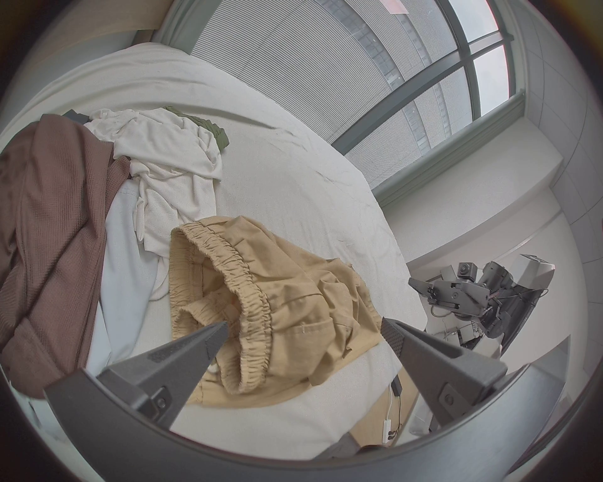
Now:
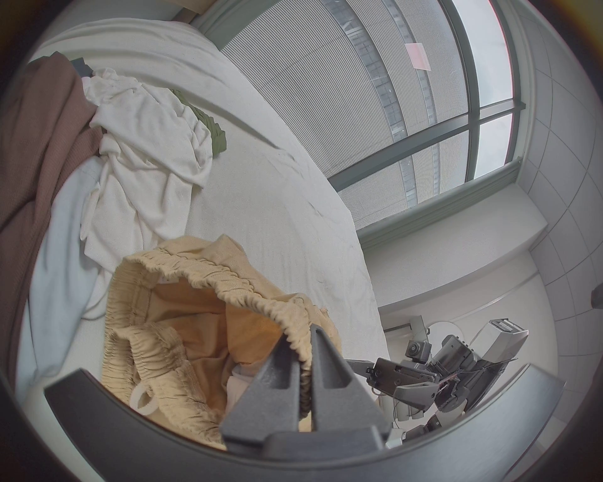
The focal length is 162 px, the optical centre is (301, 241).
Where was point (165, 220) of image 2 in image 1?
[200, 211]
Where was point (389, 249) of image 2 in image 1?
[409, 203]
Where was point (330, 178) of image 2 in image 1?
[334, 143]
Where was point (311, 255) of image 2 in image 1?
[328, 218]
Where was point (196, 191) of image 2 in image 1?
[216, 184]
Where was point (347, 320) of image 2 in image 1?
[373, 273]
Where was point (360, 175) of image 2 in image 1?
[363, 133]
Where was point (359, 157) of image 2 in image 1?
[358, 115]
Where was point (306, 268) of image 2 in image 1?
[326, 230]
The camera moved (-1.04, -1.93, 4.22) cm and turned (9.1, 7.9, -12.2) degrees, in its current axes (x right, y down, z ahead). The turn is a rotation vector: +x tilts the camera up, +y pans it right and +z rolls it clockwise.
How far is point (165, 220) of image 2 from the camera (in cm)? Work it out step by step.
Same point in image 1: (200, 211)
Lens distortion: too large to triangulate
Depth by eye ≈ 13.7 cm
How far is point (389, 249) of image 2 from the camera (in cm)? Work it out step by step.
Same point in image 1: (409, 203)
Lens distortion: too large to triangulate
Depth by eye ≈ 189.0 cm
